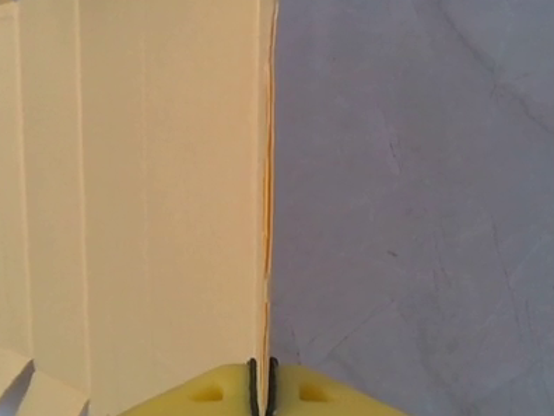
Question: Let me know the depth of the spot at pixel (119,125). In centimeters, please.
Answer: 15.9 centimeters.

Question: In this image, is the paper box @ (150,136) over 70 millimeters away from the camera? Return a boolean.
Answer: True

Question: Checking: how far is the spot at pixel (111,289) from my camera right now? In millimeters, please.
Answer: 174 millimeters.

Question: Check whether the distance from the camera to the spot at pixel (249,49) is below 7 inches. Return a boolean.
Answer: True

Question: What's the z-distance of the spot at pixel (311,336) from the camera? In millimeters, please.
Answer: 275 millimeters.

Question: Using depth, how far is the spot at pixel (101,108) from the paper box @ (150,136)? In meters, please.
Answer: 0.036 meters.

